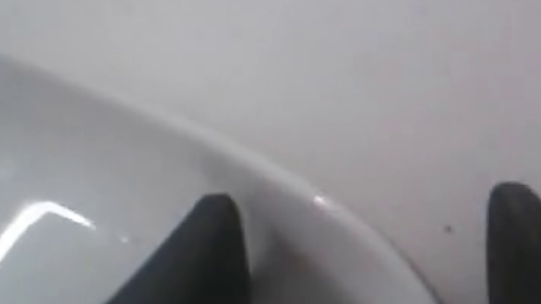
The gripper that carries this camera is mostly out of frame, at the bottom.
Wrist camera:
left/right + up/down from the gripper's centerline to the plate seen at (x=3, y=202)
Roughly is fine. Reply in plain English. In the plane at right angles to the fingers, the tool must move to align with the plate seen at (x=3, y=202) by 0.06 meters to the left and 0.00 meters up.
